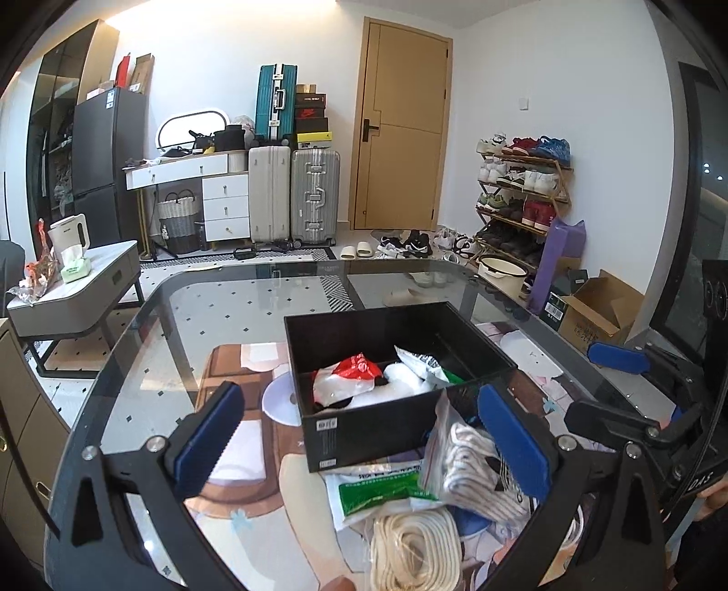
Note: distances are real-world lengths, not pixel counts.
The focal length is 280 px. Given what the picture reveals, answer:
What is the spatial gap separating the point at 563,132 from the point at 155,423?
2.11m

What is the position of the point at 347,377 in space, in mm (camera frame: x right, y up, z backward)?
(-12, -64, -232)

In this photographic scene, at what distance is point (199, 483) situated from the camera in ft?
0.19

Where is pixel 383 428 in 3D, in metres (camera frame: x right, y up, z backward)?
(0.015, -0.087, -0.179)

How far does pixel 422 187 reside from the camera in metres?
2.55

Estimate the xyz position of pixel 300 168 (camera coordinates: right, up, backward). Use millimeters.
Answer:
(-426, 923, -1746)

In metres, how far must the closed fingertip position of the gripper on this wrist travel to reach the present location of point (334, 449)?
0.08

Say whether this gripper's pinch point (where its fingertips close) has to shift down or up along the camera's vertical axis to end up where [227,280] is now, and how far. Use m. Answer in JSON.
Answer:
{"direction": "up", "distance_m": 0.076}

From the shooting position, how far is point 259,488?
0.17 metres

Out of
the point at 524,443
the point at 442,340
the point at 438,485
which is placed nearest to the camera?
the point at 524,443

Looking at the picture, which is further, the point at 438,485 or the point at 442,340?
the point at 442,340

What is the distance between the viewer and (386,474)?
0.18m

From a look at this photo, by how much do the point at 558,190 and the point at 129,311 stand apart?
2.44 m

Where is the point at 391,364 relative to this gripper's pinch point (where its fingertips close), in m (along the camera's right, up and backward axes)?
(0.030, -0.028, -0.143)

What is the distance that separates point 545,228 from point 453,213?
1.30 meters

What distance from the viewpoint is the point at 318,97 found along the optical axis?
1.67 m

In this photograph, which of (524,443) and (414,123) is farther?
(414,123)

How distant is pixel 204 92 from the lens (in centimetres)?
152.7

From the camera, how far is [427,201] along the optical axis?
8.677ft

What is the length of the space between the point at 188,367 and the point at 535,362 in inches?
17.42

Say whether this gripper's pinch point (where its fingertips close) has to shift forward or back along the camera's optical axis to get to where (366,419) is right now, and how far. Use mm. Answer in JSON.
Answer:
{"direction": "forward", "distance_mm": 37}

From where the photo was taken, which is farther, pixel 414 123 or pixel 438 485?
pixel 414 123

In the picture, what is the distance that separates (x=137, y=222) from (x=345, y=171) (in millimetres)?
1873

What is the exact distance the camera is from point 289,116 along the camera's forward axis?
1.59 m

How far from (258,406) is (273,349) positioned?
89 millimetres

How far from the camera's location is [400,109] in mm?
2102

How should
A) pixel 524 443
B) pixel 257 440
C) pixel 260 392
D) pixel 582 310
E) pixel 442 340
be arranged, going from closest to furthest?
1. pixel 524 443
2. pixel 257 440
3. pixel 260 392
4. pixel 442 340
5. pixel 582 310
